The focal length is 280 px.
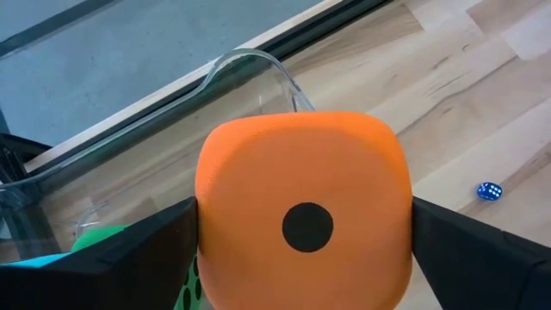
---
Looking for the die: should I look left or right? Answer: Right
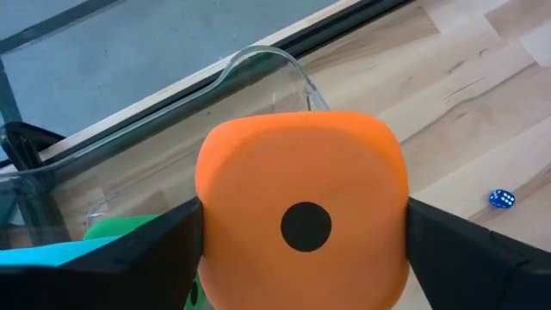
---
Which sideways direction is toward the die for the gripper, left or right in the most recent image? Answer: Right
